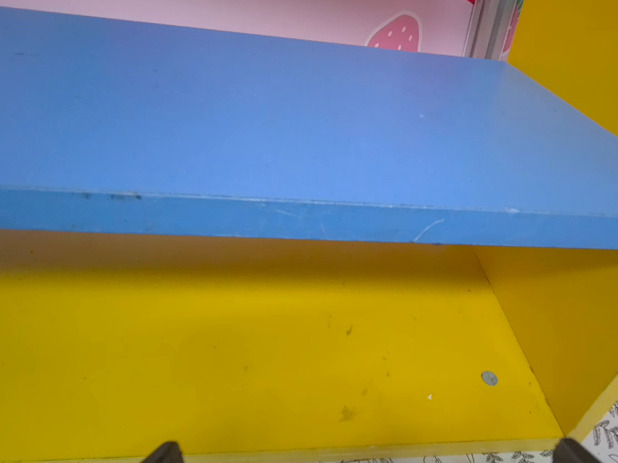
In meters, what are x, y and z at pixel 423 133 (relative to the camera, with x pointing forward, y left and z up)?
(0.145, -0.046, 0.036)

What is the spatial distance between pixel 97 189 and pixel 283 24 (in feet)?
1.223

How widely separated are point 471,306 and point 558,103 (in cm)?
13.2

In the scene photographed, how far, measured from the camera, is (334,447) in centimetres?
18.9

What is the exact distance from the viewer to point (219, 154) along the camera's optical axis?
12.2 cm

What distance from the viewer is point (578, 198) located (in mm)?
109

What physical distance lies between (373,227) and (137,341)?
0.585 ft

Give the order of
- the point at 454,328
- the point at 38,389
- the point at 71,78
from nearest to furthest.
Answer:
the point at 71,78 → the point at 38,389 → the point at 454,328

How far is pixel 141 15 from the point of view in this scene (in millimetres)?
406

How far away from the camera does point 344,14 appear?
0.421m

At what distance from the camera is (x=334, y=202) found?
10.3 centimetres

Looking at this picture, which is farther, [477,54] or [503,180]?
[477,54]

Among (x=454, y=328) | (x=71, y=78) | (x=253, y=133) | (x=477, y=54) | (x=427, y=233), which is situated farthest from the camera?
(x=477, y=54)

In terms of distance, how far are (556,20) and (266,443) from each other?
0.277m

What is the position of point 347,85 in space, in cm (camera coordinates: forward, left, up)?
(18.7, -2.0, 6.7)

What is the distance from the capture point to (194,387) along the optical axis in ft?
0.693

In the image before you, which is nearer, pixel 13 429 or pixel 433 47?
pixel 13 429

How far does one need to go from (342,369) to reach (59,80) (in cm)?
18.0

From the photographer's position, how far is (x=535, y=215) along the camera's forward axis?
0.337 ft

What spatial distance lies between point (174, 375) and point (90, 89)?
0.136 m

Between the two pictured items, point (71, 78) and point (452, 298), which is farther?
point (452, 298)

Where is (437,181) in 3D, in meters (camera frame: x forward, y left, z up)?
(0.115, -0.041, 0.015)

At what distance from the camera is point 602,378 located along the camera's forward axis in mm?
154
